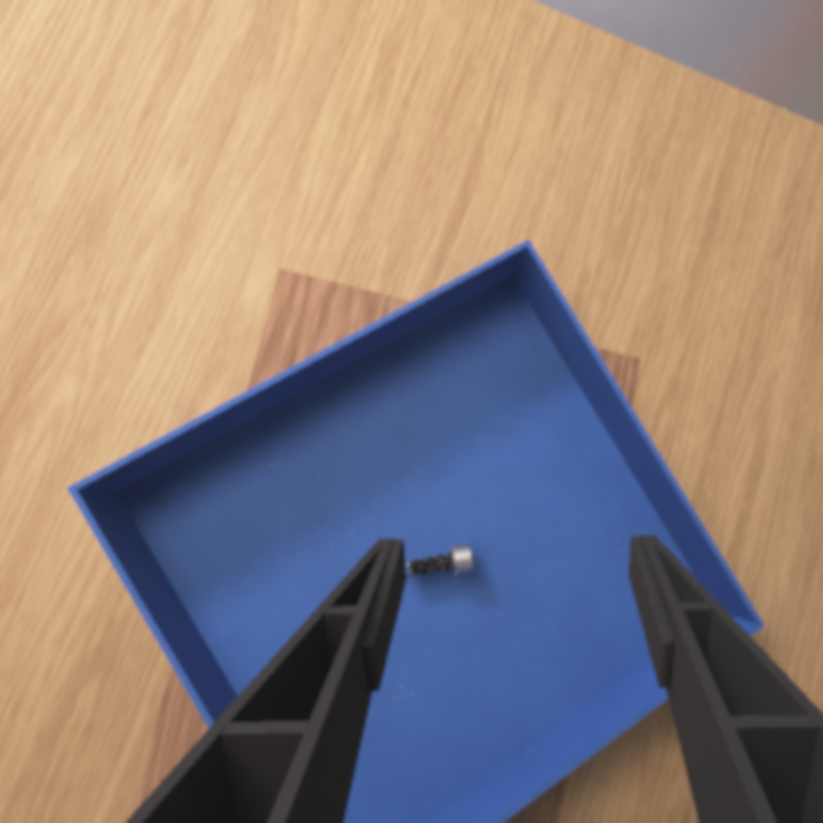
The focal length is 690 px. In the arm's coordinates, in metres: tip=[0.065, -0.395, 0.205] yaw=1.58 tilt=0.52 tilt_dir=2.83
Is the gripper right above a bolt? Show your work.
Bolt: at (449, 561)
Going straight down, the gripper lands at: (435, 523)
Gap right in the image ≈ 0.006 m
Gap up in the image ≈ -0.018 m
Image right, in the arm's axes = (cos(yaw), sin(yaw)) = (cos(1.58), sin(1.58)) = (-0.009, 1.000)
Image up, in the arm's axes = (-sin(yaw), cos(yaw)) = (-1.000, -0.009)
Move = gap right * image right + gap up * image up = 0.006 * (-0.009, 1.000) + (-0.018) * (-1.000, -0.009) = (0.018, 0.006) m
Target = tip + move = (0.065, -0.395) + (0.018, 0.006) = (0.083, -0.389) m
Length of the move = sqrt(0.018^2 + 0.006^2) = 0.019 m
Lined up (within 0.02 m)? 0.019 < 0.02, so yes
